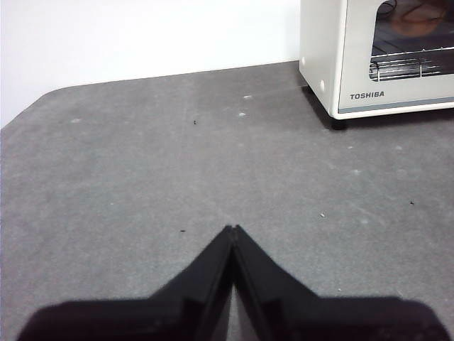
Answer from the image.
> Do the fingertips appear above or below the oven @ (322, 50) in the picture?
below
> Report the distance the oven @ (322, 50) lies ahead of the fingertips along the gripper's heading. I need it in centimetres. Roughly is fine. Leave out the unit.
34
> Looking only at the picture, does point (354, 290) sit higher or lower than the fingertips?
lower
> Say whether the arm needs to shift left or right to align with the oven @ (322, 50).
right
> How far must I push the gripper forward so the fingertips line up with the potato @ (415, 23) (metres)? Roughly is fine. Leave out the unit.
0.28
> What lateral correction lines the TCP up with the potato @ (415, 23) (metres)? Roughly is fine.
0.20 to the right
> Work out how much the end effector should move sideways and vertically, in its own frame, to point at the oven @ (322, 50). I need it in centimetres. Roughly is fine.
12 to the right, 7 up
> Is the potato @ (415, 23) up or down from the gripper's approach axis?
up
